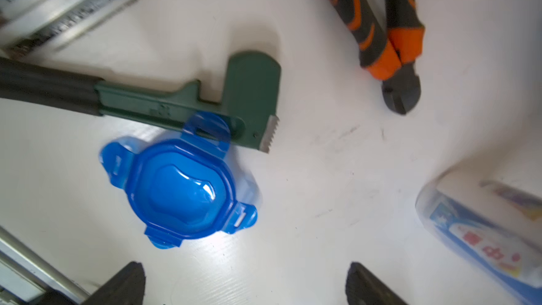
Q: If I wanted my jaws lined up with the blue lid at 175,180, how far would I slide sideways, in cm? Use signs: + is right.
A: -5.3
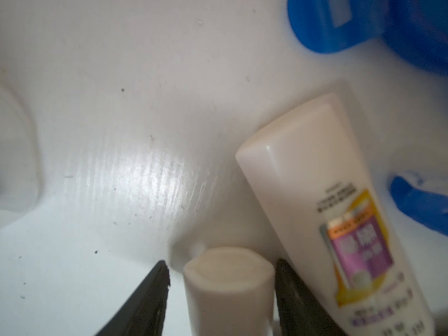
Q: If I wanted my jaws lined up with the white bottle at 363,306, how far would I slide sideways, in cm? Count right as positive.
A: 5.3
